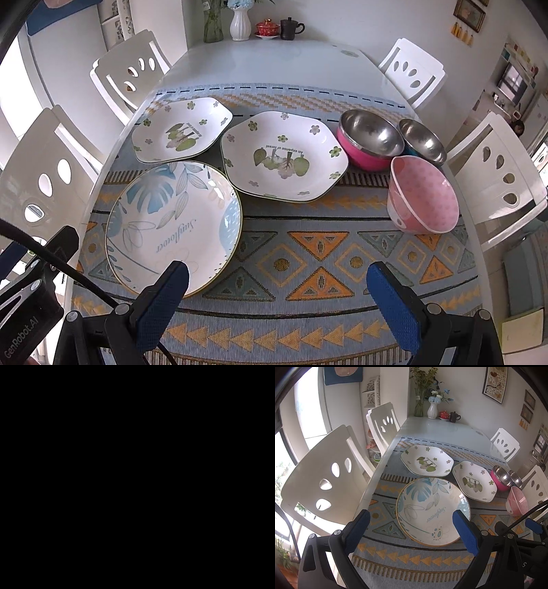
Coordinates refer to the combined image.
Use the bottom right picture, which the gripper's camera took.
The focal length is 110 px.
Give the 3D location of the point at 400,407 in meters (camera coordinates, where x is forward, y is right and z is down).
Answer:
(0.675, -0.076, -0.581)

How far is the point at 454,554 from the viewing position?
187 mm

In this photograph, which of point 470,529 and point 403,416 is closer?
point 470,529

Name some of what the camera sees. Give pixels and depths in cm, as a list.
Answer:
- round plate (432, 511): 25.8 cm

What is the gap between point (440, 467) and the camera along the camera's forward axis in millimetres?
363

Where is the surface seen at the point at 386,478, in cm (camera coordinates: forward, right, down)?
(32.4, -7.6, -0.9)

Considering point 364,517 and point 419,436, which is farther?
point 419,436

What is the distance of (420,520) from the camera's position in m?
0.241

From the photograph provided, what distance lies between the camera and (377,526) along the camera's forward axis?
227 millimetres

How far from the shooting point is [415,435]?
0.524 meters

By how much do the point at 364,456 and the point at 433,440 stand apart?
0.343m

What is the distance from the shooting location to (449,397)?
659 mm

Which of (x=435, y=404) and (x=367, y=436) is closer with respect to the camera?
(x=435, y=404)

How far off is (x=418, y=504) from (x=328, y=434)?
0.331 m

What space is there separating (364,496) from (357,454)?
0.179 metres

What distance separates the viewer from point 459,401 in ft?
2.185

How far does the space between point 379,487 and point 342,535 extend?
242 mm

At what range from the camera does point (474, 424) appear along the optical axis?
2.605 ft
